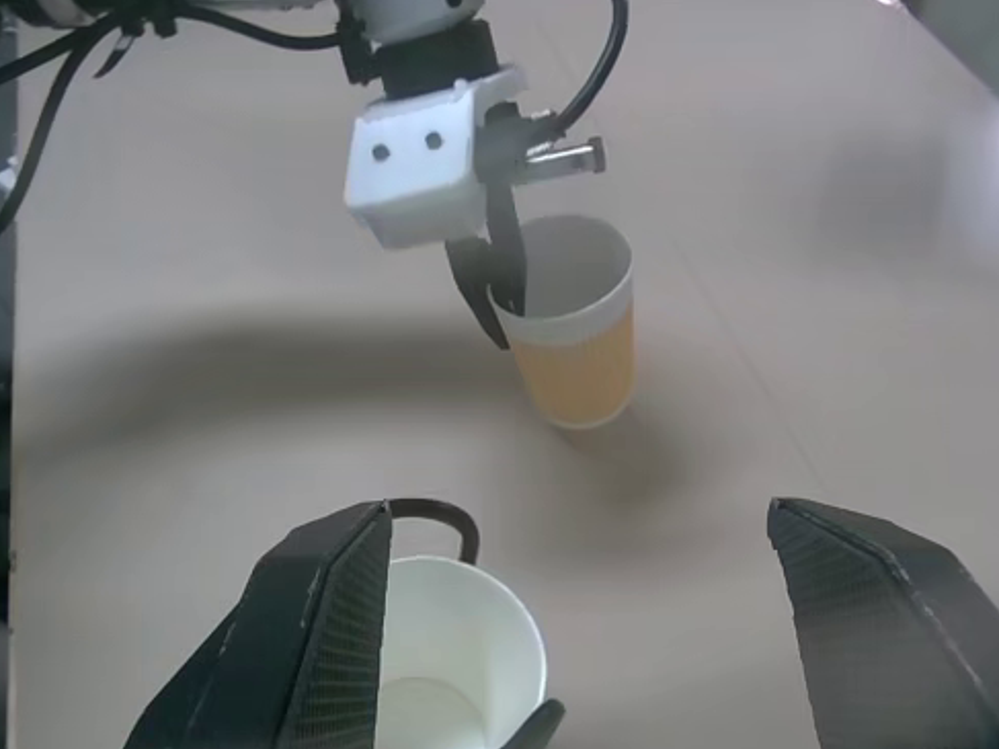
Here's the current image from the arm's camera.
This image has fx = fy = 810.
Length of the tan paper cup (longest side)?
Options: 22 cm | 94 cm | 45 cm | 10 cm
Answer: 10 cm
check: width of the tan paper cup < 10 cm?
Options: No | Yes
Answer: Yes
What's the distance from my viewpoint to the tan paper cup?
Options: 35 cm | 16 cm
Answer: 35 cm
